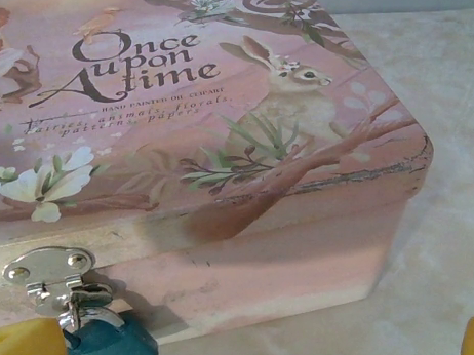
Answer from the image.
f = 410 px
Looking at this photo, which direction (right or left) should the gripper shift to avoid the silvery hasp?
Answer:
right
right or left: where does the silvery hasp have to go to get to the pink illustrated box @ (190, 120)?
Answer:
right
To end up at the small padlock, should the pink illustrated box @ (190, 120) be nudged left or right?
Answer:
left
Regarding the picture, is the silvery hasp down or up from the small padlock?
Answer:
up
The small padlock stays where it is. Does the pink illustrated box @ (190, 120) need to move up or down in the image to get there?
Answer:
down
